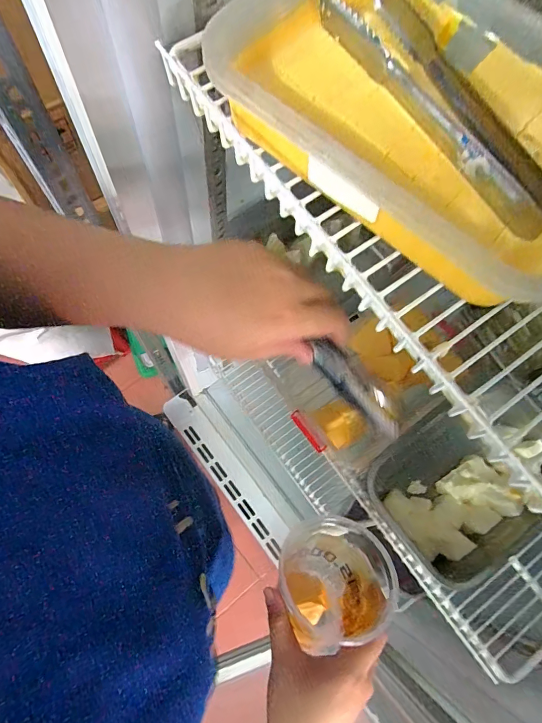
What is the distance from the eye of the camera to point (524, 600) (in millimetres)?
423

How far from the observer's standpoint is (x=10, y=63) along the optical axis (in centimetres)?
31.4

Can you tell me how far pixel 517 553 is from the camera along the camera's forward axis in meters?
0.44

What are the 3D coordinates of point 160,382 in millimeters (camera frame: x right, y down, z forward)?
(-371, 81, 1259)

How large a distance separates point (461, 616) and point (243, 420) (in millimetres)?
665

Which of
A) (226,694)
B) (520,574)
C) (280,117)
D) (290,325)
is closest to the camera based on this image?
(280,117)

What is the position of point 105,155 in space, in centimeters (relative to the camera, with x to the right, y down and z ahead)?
(-13.2, -15.9, 31.8)

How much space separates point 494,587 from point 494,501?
10.3cm

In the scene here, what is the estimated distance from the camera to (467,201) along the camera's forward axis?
0.719 feet

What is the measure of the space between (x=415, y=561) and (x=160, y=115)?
20.00 inches

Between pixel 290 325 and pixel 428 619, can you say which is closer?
pixel 290 325

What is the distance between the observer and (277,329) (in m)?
0.24

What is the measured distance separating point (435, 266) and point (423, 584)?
14.30 inches

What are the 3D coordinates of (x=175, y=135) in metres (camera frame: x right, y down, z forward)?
(-0.085, -0.195, 0.359)

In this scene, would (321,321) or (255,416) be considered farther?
(255,416)

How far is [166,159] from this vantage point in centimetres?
37.7

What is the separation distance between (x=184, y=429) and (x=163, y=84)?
807 mm

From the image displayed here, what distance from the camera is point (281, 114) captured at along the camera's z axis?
0.21 meters

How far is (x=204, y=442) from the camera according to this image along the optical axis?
3.267 feet

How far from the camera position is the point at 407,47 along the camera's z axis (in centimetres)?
25.6

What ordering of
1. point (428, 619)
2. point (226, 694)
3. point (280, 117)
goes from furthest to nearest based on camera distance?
1. point (226, 694)
2. point (428, 619)
3. point (280, 117)

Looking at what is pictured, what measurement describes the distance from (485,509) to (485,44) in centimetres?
40.8

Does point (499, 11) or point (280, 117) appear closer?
point (280, 117)
